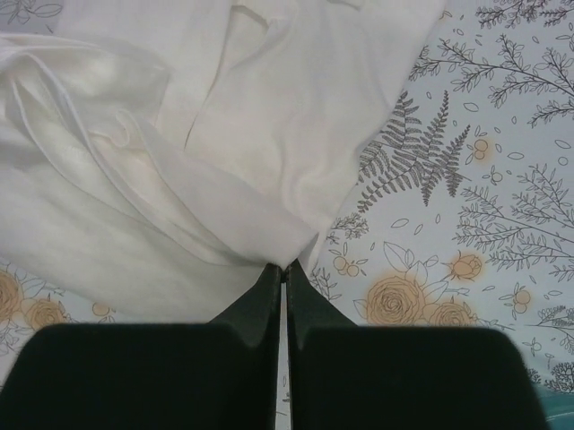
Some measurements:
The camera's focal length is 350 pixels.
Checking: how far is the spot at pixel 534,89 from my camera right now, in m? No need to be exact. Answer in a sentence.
The range from the camera to the spot at pixel 534,89 is 0.23 m.

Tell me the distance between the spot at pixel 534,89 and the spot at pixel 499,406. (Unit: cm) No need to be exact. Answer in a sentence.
The direct distance between the spot at pixel 534,89 and the spot at pixel 499,406 works out to 27 cm.

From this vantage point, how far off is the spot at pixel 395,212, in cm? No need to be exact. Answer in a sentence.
The distance from the camera to the spot at pixel 395,212 is 24 cm.

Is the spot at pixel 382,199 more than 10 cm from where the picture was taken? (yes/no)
yes

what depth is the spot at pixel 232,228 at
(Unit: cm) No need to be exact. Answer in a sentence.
The camera is separated from the spot at pixel 232,228 by 17 cm.

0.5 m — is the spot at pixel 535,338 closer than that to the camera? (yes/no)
yes

